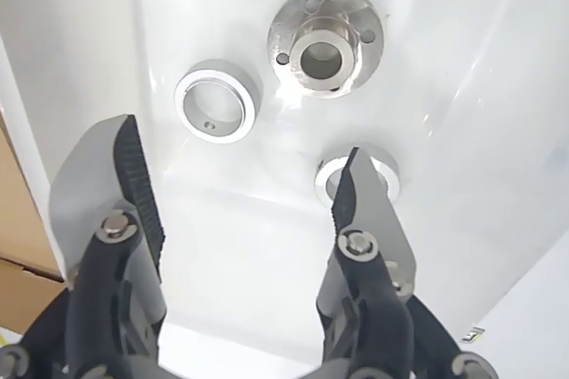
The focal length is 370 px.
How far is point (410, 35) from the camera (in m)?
0.173
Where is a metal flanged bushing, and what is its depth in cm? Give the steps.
Location: (215, 99)
Edge pixels: (175, 101), (258, 101)
Size in pixels = 258 - 175 = 83 px
Real size ~ 5.0 cm
Depth = focal length * real size / size in pixels = 370 * 5.0 / 83 = 22.3 cm
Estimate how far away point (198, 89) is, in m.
0.222
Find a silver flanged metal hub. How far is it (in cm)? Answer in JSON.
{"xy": [327, 32], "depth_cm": 15.8}
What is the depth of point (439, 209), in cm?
22.9
